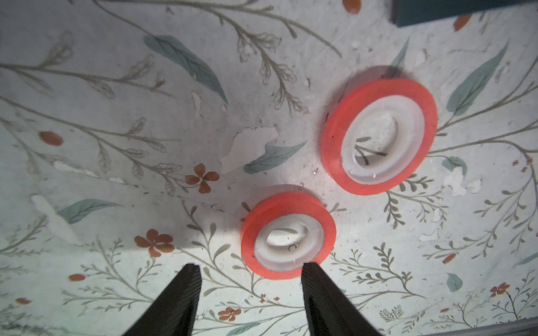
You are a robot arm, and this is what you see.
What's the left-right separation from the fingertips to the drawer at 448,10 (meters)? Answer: 0.073 m to the right
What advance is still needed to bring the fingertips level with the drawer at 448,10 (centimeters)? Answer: about 2.6 cm
